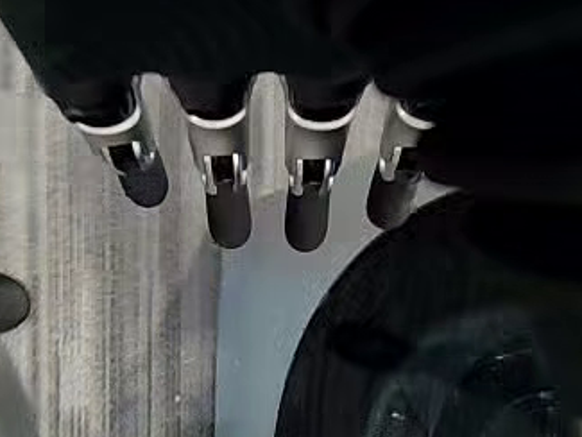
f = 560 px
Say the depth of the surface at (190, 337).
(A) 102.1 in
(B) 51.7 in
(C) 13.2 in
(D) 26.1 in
(D)
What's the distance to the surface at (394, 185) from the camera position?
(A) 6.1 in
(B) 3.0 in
(A)
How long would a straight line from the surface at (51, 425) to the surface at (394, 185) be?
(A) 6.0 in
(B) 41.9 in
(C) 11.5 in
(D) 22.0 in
(D)
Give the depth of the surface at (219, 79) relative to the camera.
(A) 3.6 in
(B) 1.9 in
(A)
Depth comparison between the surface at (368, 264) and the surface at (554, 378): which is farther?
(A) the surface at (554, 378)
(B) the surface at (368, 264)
(B)
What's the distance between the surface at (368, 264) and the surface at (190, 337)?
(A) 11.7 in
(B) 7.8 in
(A)
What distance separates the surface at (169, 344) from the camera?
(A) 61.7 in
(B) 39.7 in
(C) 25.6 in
(C)
